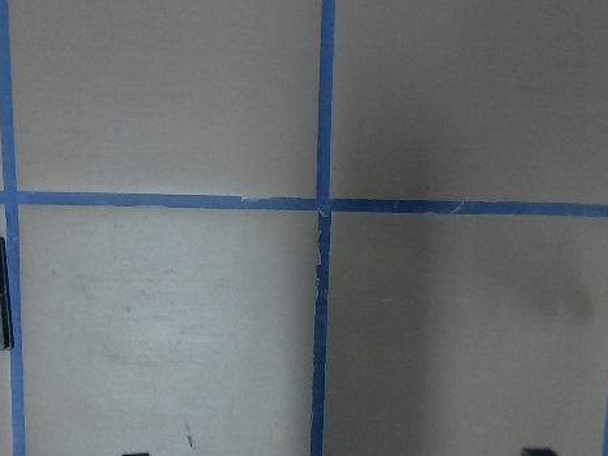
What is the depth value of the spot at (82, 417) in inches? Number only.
18.7

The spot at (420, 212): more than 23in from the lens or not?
No.

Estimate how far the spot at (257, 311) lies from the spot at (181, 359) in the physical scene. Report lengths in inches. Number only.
2.9

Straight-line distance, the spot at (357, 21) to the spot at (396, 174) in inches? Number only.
4.6

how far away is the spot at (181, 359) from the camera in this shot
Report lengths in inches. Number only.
18.7

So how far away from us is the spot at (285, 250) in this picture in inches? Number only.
18.4

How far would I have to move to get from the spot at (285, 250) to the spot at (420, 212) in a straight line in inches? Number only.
4.3

